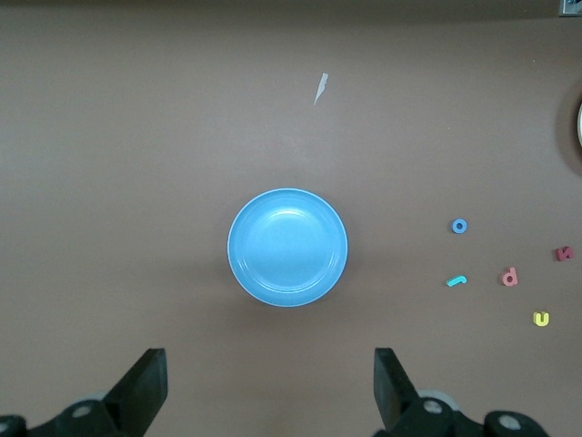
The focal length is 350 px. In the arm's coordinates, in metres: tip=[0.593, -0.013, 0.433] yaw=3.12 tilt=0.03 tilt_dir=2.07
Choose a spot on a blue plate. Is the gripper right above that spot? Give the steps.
Blue plate: pixel (287, 238)
Spot straight below the gripper: (283, 229)
Error right in the image ≈ 0.006 m
Error up in the image ≈ -0.016 m
Image right, in the arm's axes = (cos(yaw), sin(yaw)) = (cos(3.12), sin(3.12)) = (-1.000, 0.022)
Image up, in the arm's axes = (-sin(yaw), cos(yaw)) = (-0.022, -1.000)
Move = error right · image right + error up · image up = 0.006 · (-1.000, 0.022) + (-0.016) · (-0.022, -1.000) = (-0.006, 0.016) m
Goal = tip + move = (0.593, -0.013) + (-0.006, 0.016) = (0.587, 0.003) m
Distance to move = √((-0.006)² + 0.016²) = 0.017 m
Lined up (within 0.02 m)? 0.017 < 0.02, so yes
